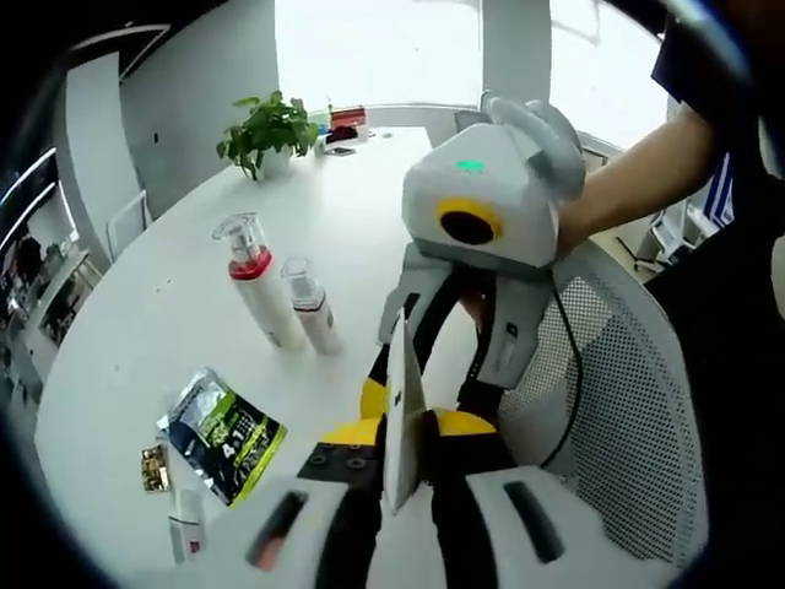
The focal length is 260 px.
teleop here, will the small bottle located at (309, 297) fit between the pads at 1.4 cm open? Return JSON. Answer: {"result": false}
